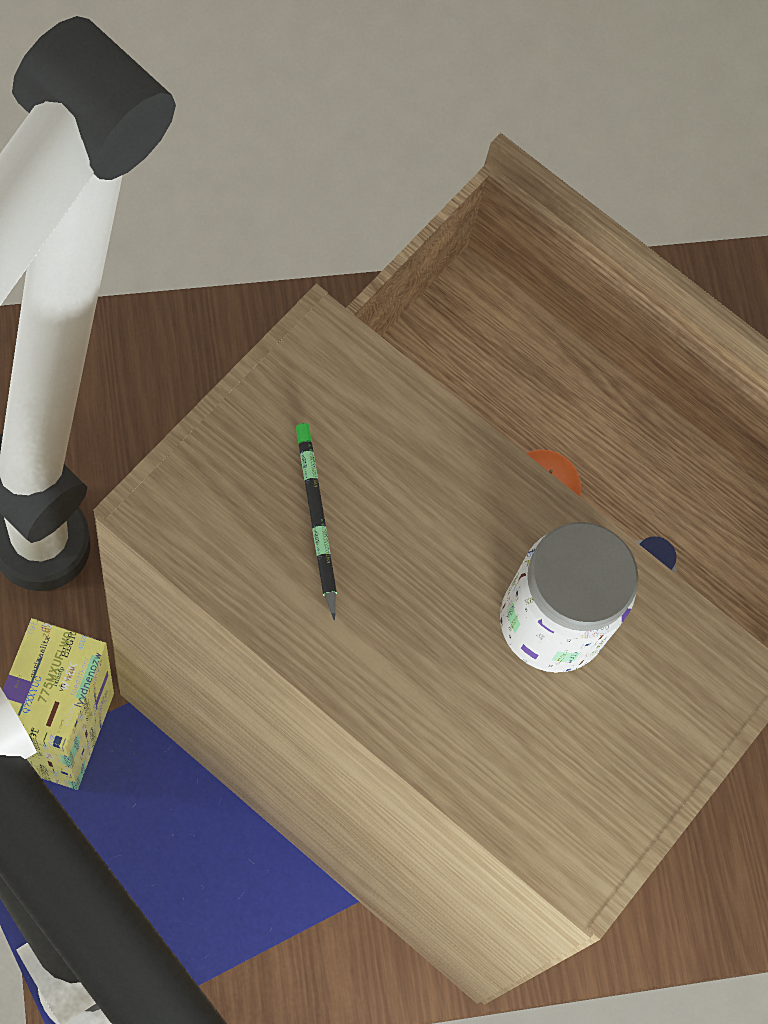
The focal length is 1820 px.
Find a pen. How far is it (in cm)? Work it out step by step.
Position in the image: (317, 516)
Edge pixels: (301, 423), (334, 619)
Span in the image = sqrt((334 - 301)^2 + (619 - 423)^2) = 199 px
Real span: about 14.1 cm
Distance from the camera = focal length * real span / span in the image = 1820 * 14.1 / 199 = 129.0 cm
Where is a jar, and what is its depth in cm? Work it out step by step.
Position in the image: (569, 596)
Edge pixels: (523, 563), (614, 631)
Span in the image = sqrt((614 - 523)^2 + (631 - 563)^2) = 114 px
Real span: about 7.2 cm
Distance from the camera = focal length * real span / span in the image = 1820 * 7.2 / 114 = 114.9 cm
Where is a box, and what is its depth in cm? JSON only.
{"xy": [60, 698], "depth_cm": 150.3}
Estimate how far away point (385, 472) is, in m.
1.266
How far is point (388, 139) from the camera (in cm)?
292.1
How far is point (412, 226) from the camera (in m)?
2.872
